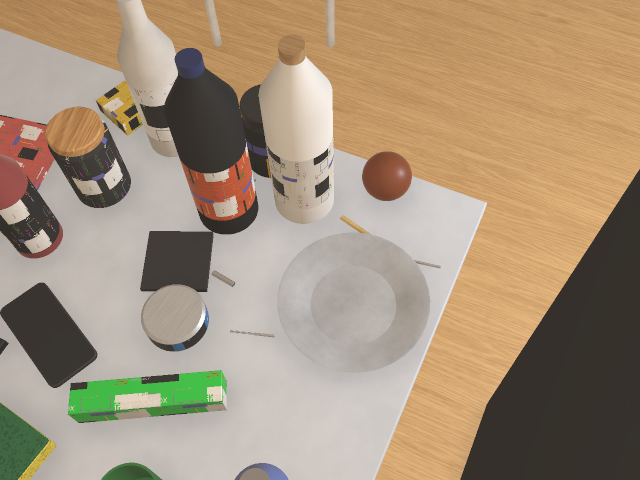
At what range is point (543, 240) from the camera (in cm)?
195.7

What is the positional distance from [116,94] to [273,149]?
1.204 ft

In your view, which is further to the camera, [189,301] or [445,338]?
[445,338]

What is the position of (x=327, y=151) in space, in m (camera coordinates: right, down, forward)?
(0.010, -0.113, 0.891)

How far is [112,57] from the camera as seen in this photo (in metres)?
2.33

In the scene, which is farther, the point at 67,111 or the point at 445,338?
the point at 445,338

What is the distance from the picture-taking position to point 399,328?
3.023 feet

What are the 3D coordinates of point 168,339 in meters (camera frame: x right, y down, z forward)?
(-0.194, 0.127, 0.895)

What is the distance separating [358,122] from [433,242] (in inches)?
48.82

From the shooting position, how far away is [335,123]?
7.140ft

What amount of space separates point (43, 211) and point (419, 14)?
5.817 ft

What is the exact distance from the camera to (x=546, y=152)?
2102 mm

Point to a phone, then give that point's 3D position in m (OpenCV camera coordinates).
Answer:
(48, 335), at (-0.361, 0.127, 0.930)

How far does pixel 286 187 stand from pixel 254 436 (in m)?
0.32

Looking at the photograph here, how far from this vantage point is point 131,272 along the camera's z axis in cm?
98.2

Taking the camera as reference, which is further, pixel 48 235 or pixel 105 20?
pixel 105 20

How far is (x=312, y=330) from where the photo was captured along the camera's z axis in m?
0.93

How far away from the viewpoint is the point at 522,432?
3.152 feet
